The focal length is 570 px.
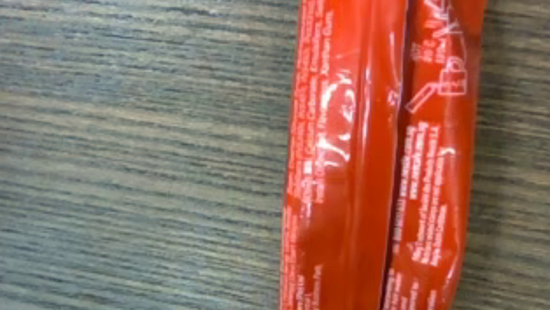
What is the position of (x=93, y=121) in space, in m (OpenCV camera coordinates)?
(-0.033, -0.006, 0.111)

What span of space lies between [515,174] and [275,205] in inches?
1.67

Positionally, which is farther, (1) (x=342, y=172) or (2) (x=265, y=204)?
(2) (x=265, y=204)

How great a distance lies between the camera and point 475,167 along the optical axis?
0.092 metres

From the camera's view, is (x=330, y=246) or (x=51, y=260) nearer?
(x=330, y=246)

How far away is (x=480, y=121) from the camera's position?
89 mm

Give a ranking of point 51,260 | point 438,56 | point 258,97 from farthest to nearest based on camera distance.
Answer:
point 51,260, point 258,97, point 438,56

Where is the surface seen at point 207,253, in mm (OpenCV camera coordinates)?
(-13, 19, 112)

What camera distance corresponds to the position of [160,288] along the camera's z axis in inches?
4.64

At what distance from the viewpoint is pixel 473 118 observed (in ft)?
0.268

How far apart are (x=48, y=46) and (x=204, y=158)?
0.035 meters

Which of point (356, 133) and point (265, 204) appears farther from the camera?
point (265, 204)

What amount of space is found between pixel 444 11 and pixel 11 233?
9.9 cm

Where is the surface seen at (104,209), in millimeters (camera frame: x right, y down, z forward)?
(-33, 11, 116)

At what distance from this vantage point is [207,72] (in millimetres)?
101

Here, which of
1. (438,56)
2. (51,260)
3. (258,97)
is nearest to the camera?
(438,56)

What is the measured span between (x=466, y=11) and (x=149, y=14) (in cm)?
5.3

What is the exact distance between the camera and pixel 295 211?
8.9cm

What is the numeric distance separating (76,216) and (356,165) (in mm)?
64

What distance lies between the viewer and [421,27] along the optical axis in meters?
0.077

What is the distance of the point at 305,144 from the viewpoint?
0.086 meters

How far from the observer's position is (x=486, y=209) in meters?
0.093

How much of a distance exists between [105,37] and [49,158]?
2.8cm
